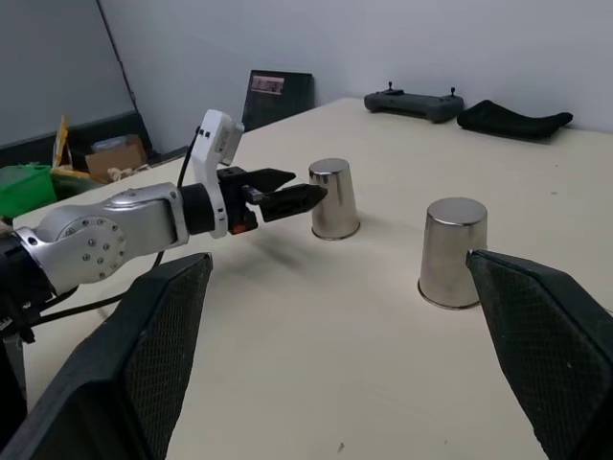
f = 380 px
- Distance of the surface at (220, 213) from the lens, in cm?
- 35.2cm.
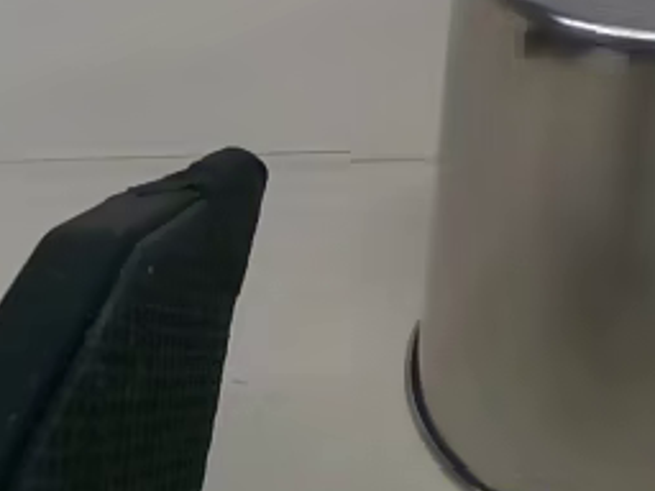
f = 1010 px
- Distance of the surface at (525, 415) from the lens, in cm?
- 14.1cm.
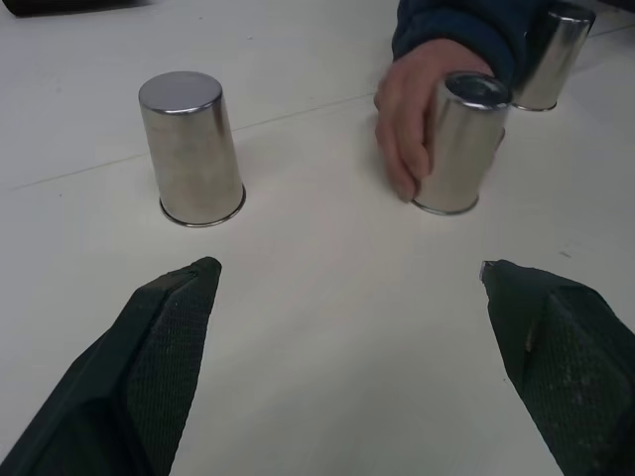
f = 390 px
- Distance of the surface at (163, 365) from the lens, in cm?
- 6.9cm.
